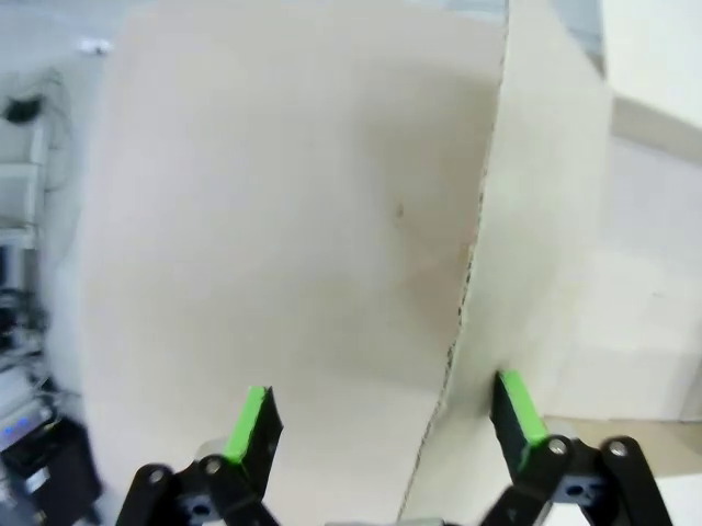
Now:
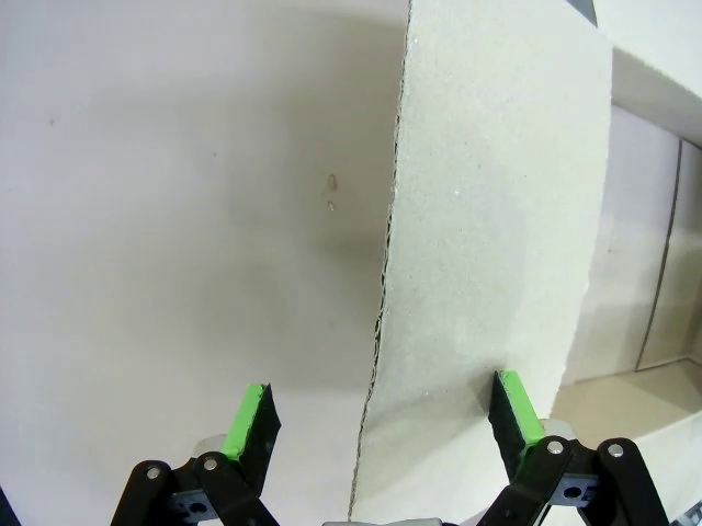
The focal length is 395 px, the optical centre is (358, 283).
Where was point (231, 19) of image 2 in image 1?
[327, 75]
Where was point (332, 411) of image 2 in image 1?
[380, 400]
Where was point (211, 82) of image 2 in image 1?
[310, 125]
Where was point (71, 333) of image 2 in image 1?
[184, 300]
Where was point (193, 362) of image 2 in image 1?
[275, 337]
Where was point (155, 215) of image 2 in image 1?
[261, 220]
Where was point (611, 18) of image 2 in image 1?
[623, 71]
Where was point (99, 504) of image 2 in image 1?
[172, 445]
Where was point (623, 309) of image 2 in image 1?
[668, 356]
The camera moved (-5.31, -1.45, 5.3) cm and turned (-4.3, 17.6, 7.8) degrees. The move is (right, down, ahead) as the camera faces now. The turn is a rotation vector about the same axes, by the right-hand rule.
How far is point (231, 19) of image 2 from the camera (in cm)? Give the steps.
Match in image 1: (327, 75)
Lens distortion: too large to triangulate
Depth ≈ 19.2 cm
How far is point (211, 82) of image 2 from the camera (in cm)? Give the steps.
Match in image 1: (310, 125)
Lens distortion: too large to triangulate
Depth ≈ 20.2 cm
